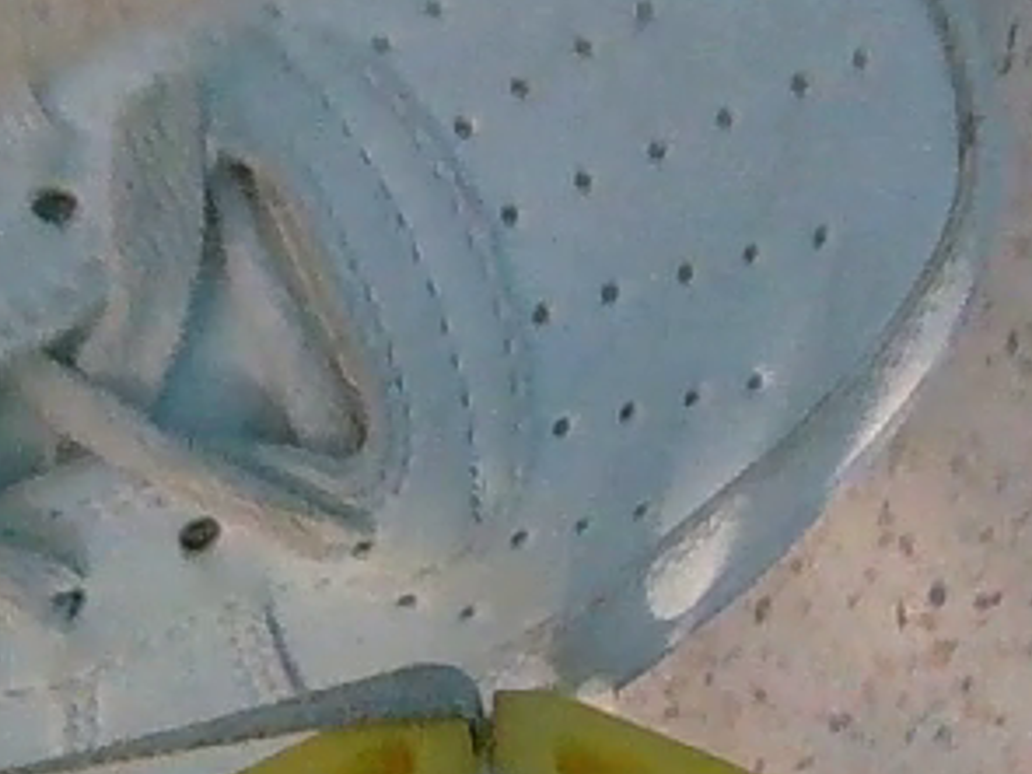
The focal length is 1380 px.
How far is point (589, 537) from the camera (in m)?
0.137
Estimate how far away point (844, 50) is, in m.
0.141
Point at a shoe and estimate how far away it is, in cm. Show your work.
Location: (449, 295)
Opposite edges: (1, 103), (218, 713)
Span in the image = √((218 - 1)² + (713 - 103)²) = 647 px
True span ≈ 5.8 cm
Distance = focal length × true span / span in the image = 1380 × 5.8 / 647 = 12.4 cm
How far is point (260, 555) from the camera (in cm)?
12.1
